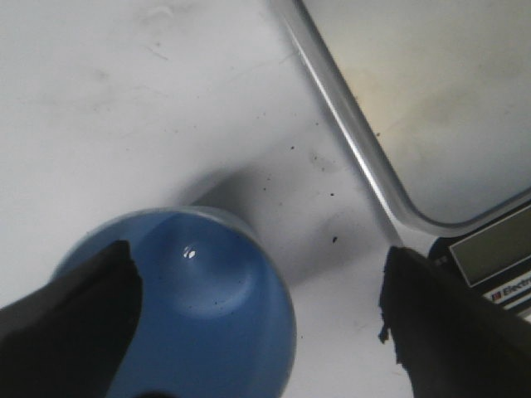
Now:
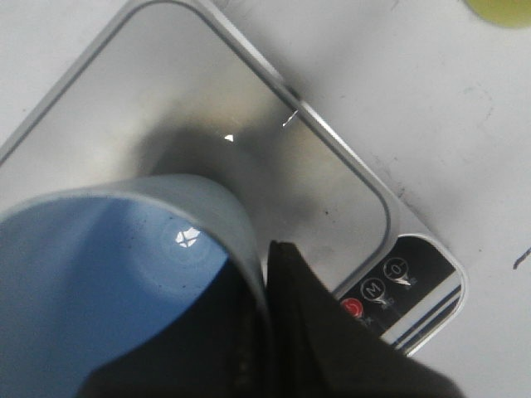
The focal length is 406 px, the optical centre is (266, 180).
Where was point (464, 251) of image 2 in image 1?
out of view
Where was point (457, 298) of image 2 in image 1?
out of view
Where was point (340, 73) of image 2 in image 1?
out of view
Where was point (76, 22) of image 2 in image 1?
out of view
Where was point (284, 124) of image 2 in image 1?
out of view
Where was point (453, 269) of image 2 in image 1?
out of view
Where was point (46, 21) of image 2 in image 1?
out of view
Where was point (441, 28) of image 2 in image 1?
out of view
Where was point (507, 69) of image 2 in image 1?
out of view
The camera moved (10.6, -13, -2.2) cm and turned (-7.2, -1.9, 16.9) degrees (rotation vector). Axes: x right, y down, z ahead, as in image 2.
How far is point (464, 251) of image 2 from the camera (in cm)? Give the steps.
Match in image 1: out of view, so can't triangulate
Estimated depth ≈ 20.8 cm
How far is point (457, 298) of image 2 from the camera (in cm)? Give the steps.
Match in image 1: out of view, so can't triangulate
Estimated depth ≈ 19.5 cm
